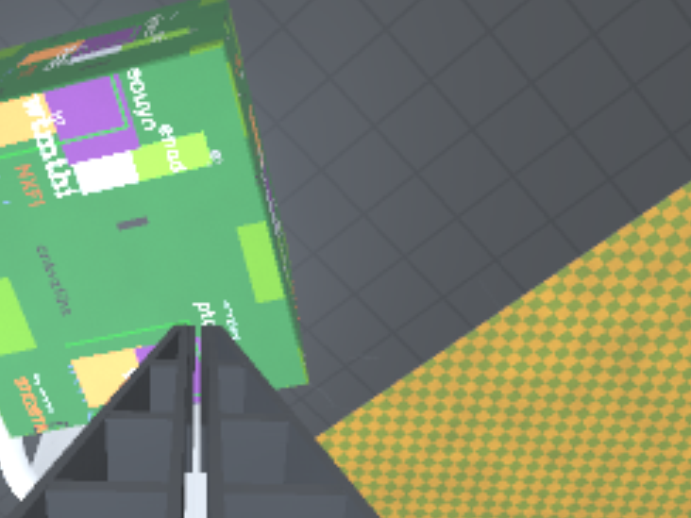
3D dist the spot at pixel (499, 171) to the box near (100, 208) - 18.1 cm
distance camera to the box near (100, 208) - 20.4 cm
the spot at pixel (477, 140) vs the spot at pixel (511, 428) farther - The spot at pixel (511, 428)
camera-to-spot at pixel (465, 324) distance - 35.9 cm
the spot at pixel (208, 49) depth (from camera) - 18.7 cm
